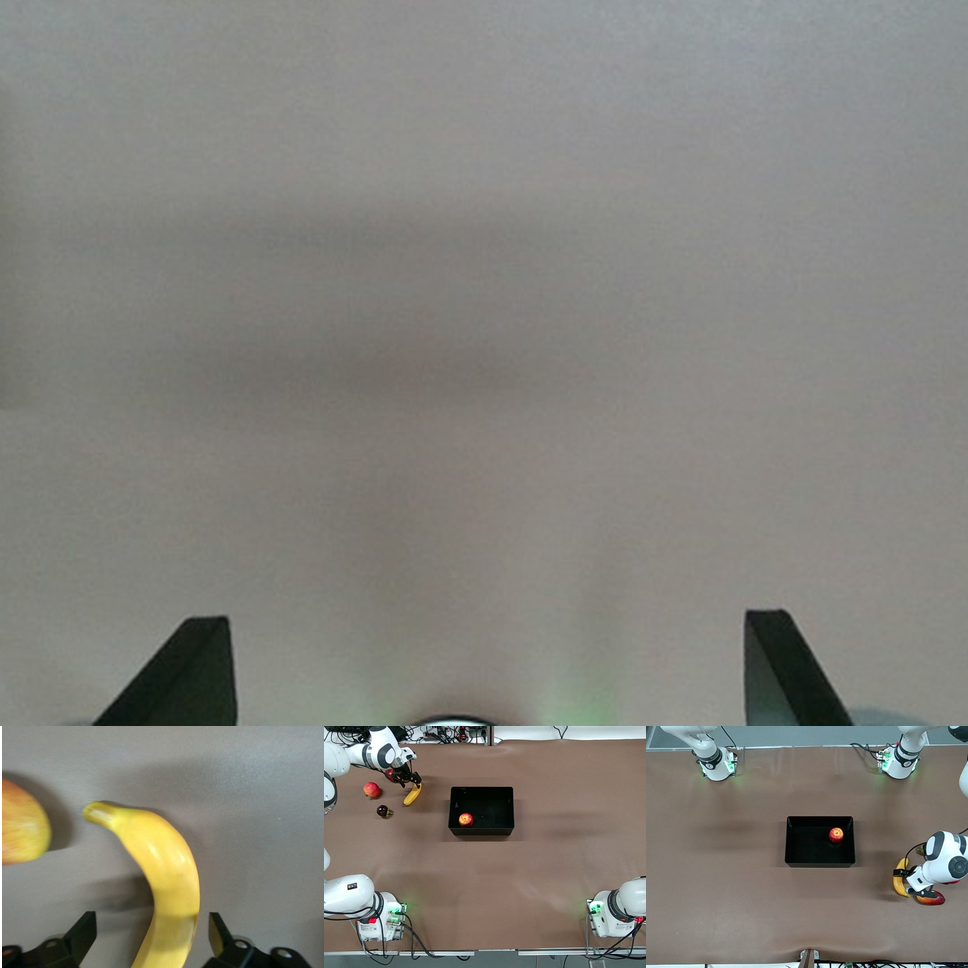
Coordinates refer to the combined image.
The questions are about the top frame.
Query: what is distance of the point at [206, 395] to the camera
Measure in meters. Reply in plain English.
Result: Along the camera's viewing axis, the point at [206, 395] is 0.696 meters out.
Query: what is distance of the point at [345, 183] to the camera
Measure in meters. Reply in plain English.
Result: Along the camera's viewing axis, the point at [345, 183] is 0.632 meters out.
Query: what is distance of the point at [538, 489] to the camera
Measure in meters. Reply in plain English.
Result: Along the camera's viewing axis, the point at [538, 489] is 0.691 meters out.
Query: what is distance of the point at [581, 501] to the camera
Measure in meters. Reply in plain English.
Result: Along the camera's viewing axis, the point at [581, 501] is 0.691 meters out.
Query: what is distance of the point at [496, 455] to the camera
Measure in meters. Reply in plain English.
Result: Along the camera's viewing axis, the point at [496, 455] is 0.686 meters out.
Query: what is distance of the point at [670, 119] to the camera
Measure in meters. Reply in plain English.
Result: Along the camera's viewing axis, the point at [670, 119] is 0.593 meters out.
